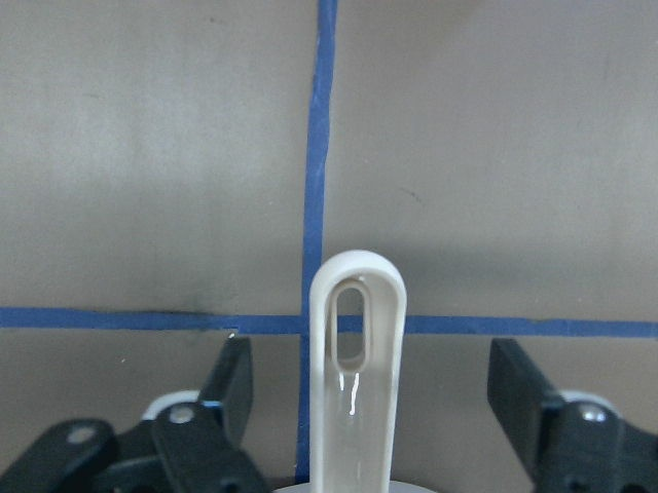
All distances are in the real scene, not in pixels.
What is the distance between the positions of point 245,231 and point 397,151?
0.087 metres

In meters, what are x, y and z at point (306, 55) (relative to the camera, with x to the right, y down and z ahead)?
(-0.013, -0.092, 0.231)

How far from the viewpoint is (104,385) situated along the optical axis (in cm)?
23.1

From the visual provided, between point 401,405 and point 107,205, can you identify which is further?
point 401,405

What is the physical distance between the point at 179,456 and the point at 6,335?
18.4 centimetres

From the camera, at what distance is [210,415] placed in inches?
3.89

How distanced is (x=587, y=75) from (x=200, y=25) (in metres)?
0.201

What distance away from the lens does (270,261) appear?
23.8 centimetres

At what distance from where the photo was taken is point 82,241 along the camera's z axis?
0.224 metres

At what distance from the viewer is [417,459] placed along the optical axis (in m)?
0.260

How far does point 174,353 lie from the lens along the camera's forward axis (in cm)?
23.5

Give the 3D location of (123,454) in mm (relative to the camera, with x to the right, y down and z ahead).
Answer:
(-42, 42, 95)

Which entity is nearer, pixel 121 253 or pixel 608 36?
pixel 121 253

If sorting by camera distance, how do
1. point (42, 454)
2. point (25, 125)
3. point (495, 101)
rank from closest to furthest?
point (42, 454), point (25, 125), point (495, 101)

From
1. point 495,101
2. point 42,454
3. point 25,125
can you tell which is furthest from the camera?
point 495,101

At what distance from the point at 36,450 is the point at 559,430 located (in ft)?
0.334

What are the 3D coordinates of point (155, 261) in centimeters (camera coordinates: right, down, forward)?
(-8.6, 0.8, 23.0)

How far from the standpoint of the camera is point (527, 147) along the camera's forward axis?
252mm

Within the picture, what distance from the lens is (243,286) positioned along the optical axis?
23.7 cm

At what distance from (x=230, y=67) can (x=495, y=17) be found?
136mm

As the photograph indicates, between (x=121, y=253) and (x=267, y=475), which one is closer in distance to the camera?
(x=121, y=253)

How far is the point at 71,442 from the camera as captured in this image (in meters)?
0.091
